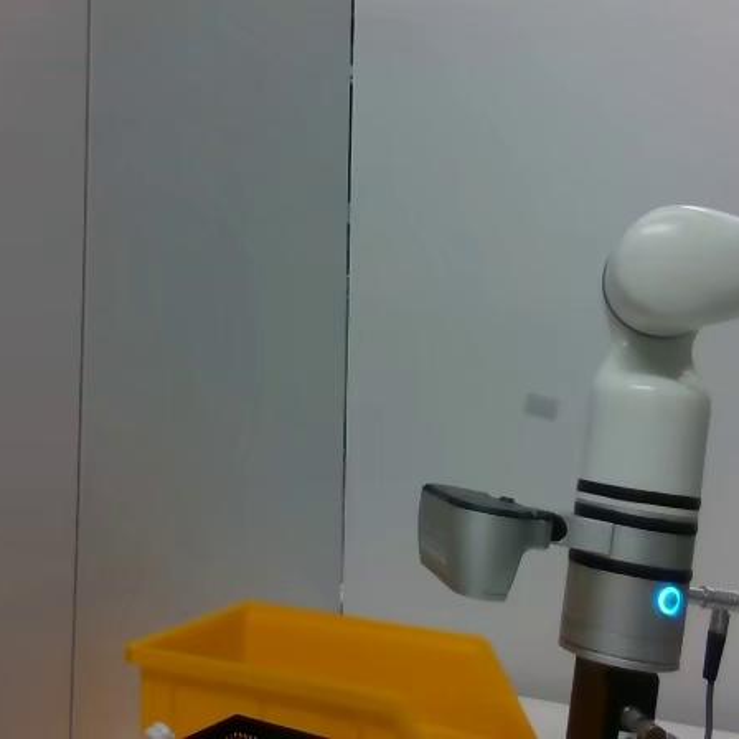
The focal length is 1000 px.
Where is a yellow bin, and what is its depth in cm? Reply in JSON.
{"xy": [345, 688], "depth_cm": 54.0}
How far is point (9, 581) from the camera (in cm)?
60.8
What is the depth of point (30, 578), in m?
0.624
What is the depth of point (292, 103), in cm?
91.5
